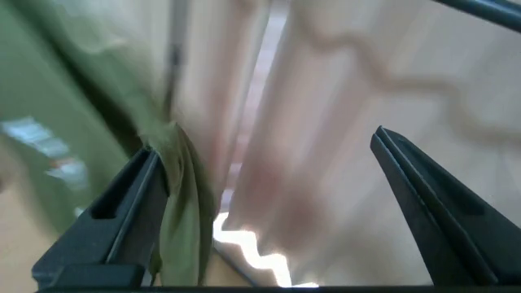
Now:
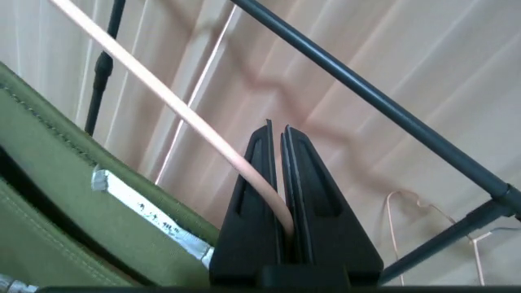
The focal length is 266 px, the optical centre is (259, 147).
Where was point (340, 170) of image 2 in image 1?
[433, 123]
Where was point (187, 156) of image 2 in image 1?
[259, 135]
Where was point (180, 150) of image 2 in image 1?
[251, 129]
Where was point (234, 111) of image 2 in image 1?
[300, 78]
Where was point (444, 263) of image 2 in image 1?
out of view
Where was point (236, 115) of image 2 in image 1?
[303, 82]
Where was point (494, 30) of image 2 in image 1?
out of view
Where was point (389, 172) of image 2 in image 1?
[502, 115]
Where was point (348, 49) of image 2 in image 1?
out of view
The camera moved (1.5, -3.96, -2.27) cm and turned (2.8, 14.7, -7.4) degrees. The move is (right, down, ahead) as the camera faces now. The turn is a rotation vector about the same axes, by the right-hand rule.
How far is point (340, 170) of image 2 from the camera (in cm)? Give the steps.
Same point in image 1: (433, 123)
Lens distortion: small
With the camera's turn undone = (433, 123) rotated by (-2.8, -14.7, 7.4) degrees = (349, 154)
Disparity in y = 154 − 170 = -16 px
Pixels from centre = 154 − 147 = 7 px
Depth = (focal length × move down − pixels from centre × move ahead) / disparity = (266 × (-3.96) − 7 × (-2.27)) / (-16) = (-1053.36 − (-15.89)) / (-16) = -1037.47 / (-16) = 64.8 cm
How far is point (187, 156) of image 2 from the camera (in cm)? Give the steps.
Same point in image 1: (259, 135)
Lens distortion: small
With the camera's turn undone = (259, 135) rotated by (-2.8, -14.7, 7.4) degrees = (190, 143)
Disparity in y = 143 − 156 = -13 px
Pixels from centre = 143 − 147 = -4 px
Depth = (focal length × move down − pixels from centre × move ahead) / disparity = (266 × (-3.96) − (-4) × (-2.27)) / (-13) = (-1053.36 − 9.08) / (-13) = -1062.44 / (-13) = 81.7 cm
